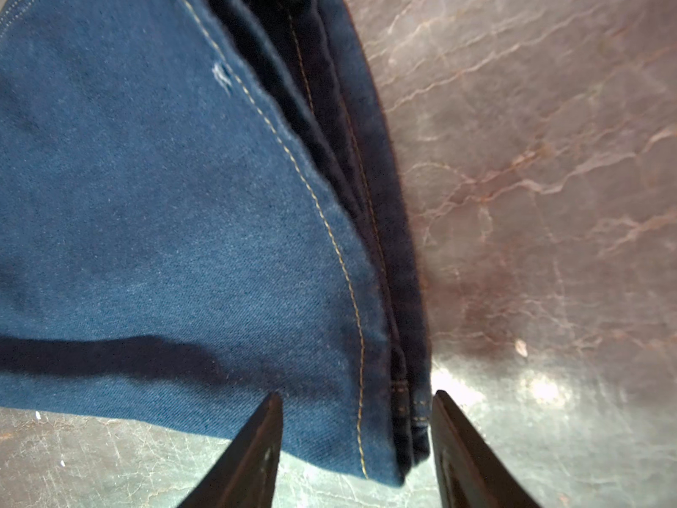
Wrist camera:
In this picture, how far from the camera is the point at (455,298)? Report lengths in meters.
about 0.109m

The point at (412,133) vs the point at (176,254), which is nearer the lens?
the point at (412,133)

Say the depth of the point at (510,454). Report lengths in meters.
about 0.109m

